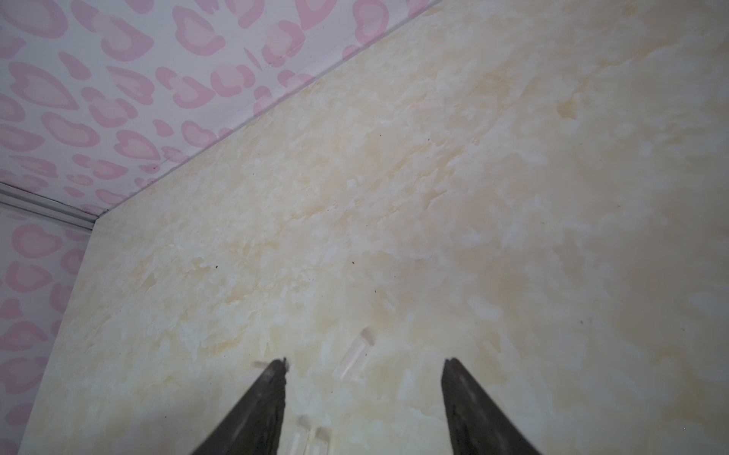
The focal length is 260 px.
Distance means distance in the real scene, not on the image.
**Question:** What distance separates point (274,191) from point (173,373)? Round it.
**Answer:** Approx. 10 inches.

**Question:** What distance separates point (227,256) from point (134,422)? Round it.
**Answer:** Approx. 9 inches.

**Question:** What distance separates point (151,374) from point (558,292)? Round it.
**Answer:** Approx. 19 inches.

